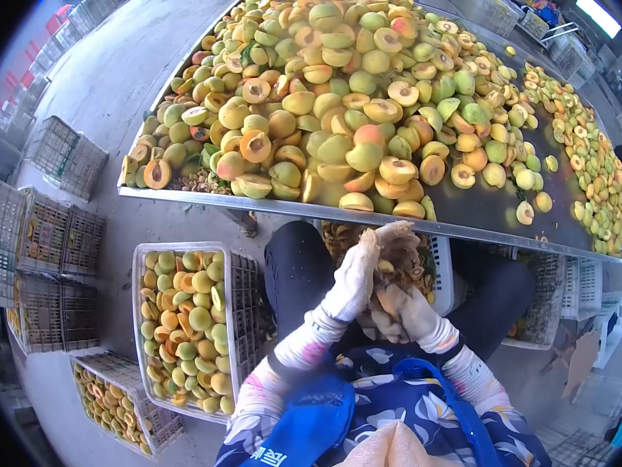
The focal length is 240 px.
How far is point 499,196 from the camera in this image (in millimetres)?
453

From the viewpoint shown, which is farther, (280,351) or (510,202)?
(510,202)

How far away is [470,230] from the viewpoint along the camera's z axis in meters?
0.39

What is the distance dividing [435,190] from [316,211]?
0.927 ft

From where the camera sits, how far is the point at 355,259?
0.28 m

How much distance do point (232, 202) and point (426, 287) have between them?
554mm

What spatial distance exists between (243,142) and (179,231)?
27.12 inches

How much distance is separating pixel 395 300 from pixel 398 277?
0.33 m

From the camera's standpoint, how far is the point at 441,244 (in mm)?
569

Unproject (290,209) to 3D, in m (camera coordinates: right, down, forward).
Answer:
(-0.036, -0.042, 0.416)

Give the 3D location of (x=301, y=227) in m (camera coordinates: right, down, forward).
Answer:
(-0.017, -0.012, 0.451)

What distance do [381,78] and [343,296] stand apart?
1.531ft

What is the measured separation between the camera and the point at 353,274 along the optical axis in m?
0.28

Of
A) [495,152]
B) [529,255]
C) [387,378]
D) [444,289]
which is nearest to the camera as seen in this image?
[387,378]

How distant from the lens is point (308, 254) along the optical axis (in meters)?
0.43

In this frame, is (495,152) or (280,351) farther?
(495,152)

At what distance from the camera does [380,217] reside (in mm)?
399

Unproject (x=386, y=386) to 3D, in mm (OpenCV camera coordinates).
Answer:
(111, 235, 295)

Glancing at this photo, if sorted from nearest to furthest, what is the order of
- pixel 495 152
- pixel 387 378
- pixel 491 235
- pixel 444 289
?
pixel 387 378 < pixel 491 235 < pixel 495 152 < pixel 444 289

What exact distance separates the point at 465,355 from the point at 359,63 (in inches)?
23.51

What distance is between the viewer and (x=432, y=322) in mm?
285

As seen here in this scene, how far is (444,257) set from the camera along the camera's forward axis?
1.826 ft

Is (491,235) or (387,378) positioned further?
(491,235)
